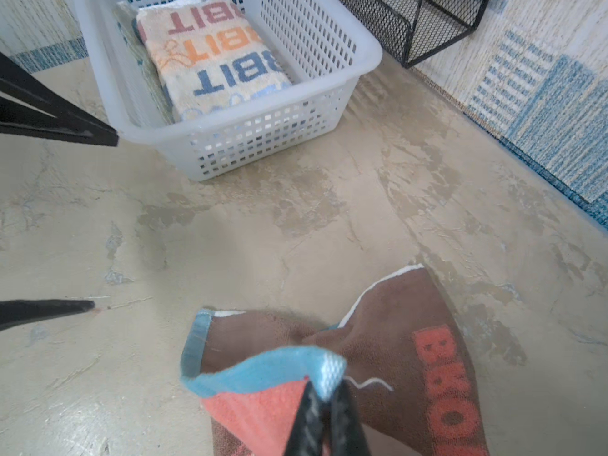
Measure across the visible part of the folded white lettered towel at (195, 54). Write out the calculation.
Real size ≈ 13.4 cm
Opposite edges: (156, 68), (257, 33)
Size in pixels = √((257 − 156)² + (68 − 33)²) = 107 px
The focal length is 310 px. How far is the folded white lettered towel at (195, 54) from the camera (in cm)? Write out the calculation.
Depth = focal length × real size ÷ size in pixels = 310 × 13.4 ÷ 107 = 38.8 cm
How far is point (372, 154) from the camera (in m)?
0.387
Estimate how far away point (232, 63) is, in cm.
37.8
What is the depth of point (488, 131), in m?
0.444
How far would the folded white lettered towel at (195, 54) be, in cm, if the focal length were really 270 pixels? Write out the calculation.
Depth = focal length × real size ÷ size in pixels = 270 × 13.4 ÷ 107 = 33.8 cm
